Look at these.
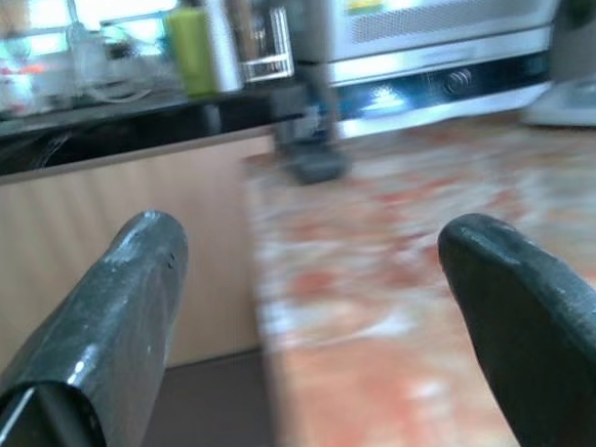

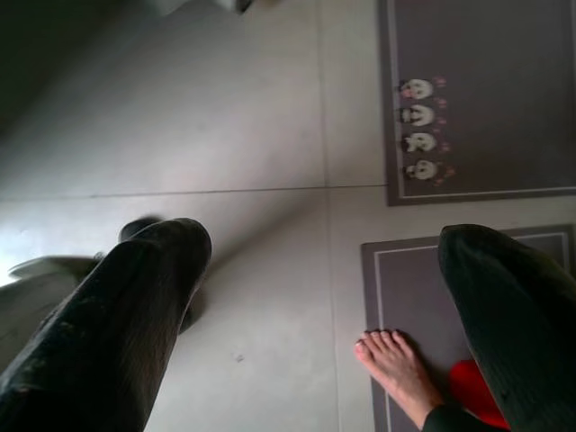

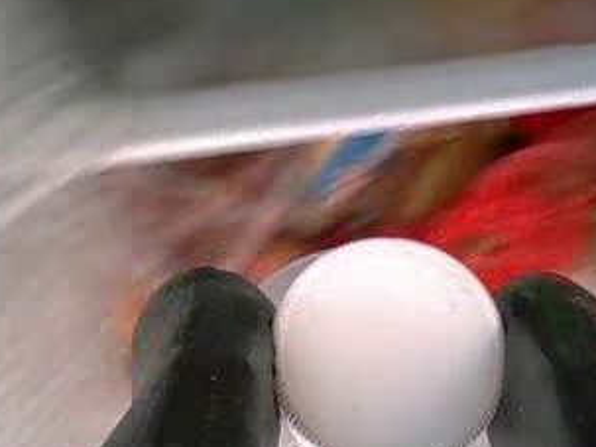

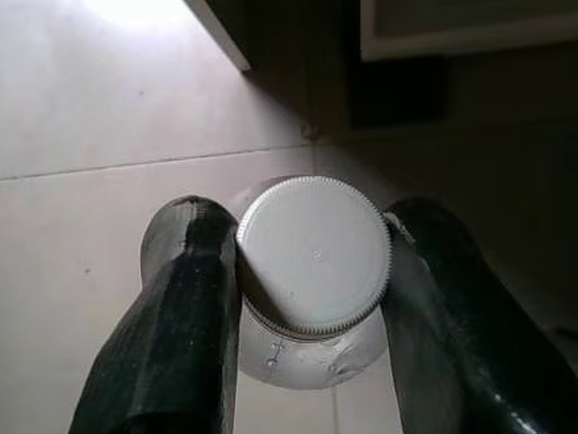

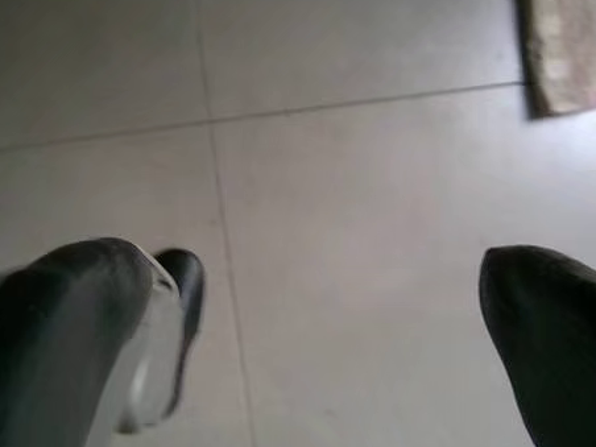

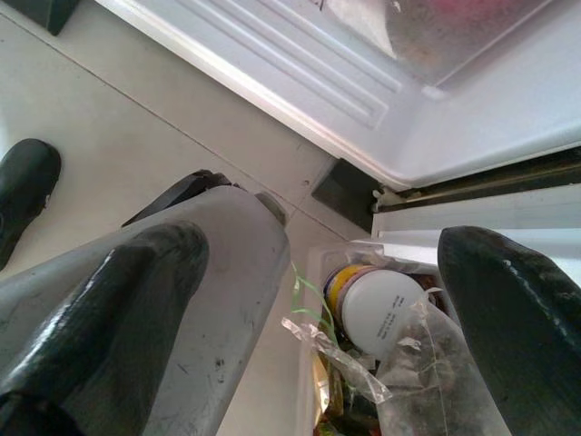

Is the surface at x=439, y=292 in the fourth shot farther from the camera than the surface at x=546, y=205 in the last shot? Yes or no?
no
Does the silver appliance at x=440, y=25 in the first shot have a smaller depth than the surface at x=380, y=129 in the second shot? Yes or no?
no
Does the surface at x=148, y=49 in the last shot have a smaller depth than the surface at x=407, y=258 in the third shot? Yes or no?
no
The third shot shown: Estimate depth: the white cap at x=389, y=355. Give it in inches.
3.6
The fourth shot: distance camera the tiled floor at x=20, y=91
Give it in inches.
29.9
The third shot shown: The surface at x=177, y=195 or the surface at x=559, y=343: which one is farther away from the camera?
surface at x=177, y=195
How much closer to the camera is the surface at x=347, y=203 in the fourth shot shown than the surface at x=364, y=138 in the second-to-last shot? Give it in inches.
21.5
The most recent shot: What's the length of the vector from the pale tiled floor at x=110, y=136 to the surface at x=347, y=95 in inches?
13.8
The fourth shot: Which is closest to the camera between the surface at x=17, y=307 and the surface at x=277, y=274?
surface at x=277, y=274
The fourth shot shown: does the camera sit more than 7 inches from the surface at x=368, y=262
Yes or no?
no
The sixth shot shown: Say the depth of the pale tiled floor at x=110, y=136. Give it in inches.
21.1
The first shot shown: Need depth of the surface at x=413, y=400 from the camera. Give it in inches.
9.0
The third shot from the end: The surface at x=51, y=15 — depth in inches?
29.6
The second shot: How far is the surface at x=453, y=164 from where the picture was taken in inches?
27.0
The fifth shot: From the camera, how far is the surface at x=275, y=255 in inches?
25.0
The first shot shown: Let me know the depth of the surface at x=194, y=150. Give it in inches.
38.0
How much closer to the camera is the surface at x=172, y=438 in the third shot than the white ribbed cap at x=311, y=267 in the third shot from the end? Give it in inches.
0.9
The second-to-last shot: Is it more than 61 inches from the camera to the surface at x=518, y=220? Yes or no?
no
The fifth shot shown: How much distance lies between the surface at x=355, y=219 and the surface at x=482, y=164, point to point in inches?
6.6
